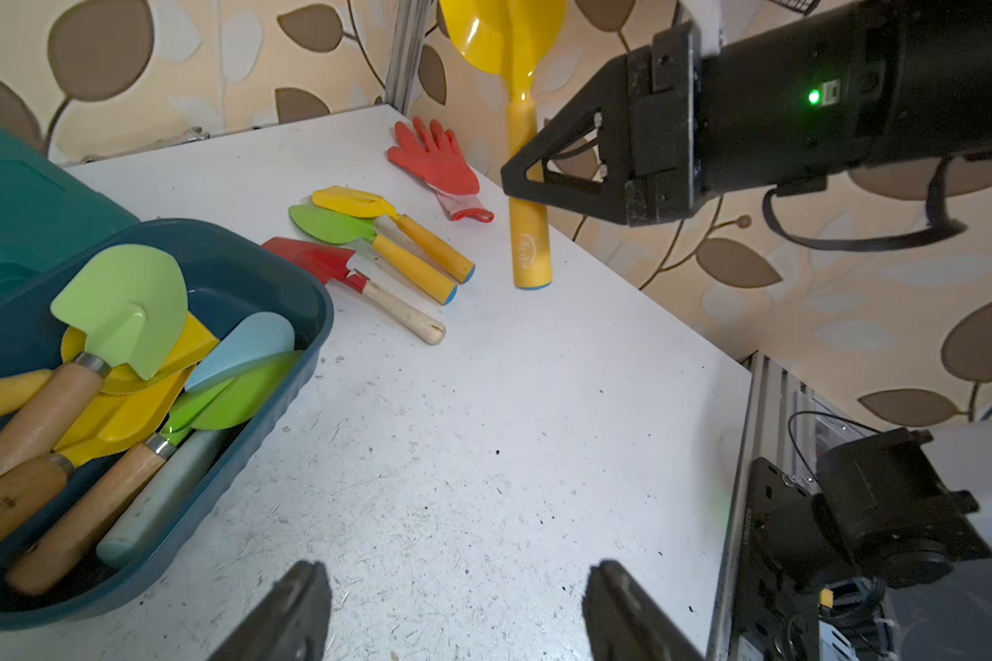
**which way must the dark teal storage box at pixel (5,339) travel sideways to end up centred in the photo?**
right

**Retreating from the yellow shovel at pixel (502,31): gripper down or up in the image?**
down

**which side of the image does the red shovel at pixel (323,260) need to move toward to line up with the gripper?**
right

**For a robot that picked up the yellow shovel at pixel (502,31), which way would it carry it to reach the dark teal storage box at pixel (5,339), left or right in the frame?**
left

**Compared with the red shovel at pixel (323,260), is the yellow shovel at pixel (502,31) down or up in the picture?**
up

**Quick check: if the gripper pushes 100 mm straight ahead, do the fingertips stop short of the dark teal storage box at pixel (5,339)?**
Yes.

